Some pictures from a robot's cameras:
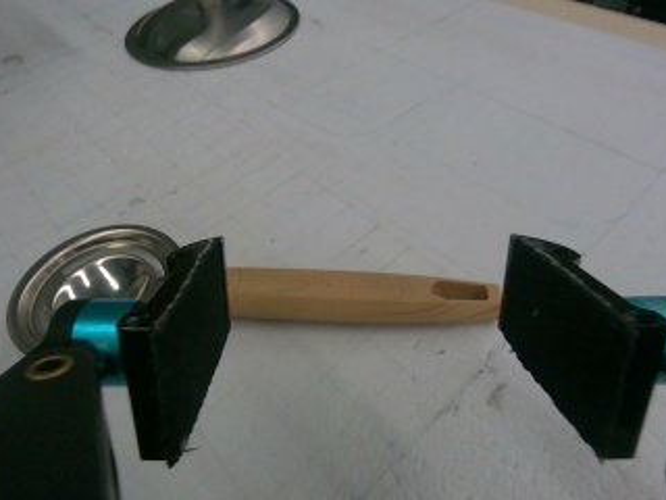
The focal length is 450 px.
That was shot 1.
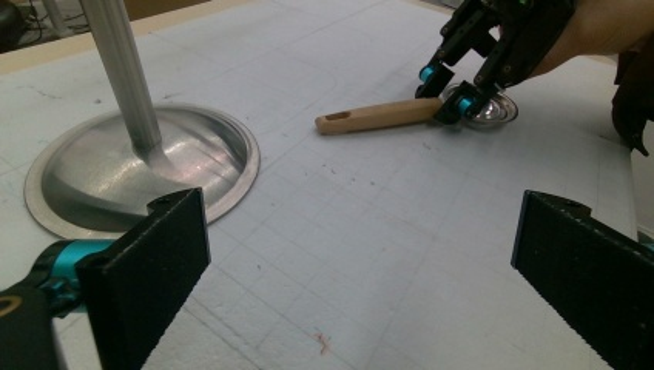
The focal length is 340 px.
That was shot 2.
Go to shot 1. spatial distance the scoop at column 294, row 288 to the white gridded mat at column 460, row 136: 14.9 cm
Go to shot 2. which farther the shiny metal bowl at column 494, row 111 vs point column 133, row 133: the shiny metal bowl at column 494, row 111
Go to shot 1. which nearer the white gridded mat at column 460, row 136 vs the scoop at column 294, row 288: the scoop
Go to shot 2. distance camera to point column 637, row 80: 30.4 cm
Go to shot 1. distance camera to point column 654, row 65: 30.4 cm
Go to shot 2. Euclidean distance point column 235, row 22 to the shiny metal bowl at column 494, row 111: 37.8 cm
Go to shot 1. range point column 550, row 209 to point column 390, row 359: 11.7 cm
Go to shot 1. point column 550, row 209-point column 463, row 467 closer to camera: point column 463, row 467
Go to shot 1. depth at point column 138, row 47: 35.8 cm
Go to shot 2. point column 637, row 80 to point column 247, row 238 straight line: 36.9 cm
